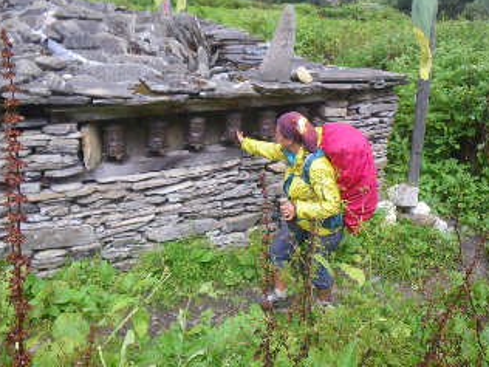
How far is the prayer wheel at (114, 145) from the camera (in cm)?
365.0
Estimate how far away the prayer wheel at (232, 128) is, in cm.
411.8
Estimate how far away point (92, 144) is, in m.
3.410
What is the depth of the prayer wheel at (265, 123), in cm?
427.3
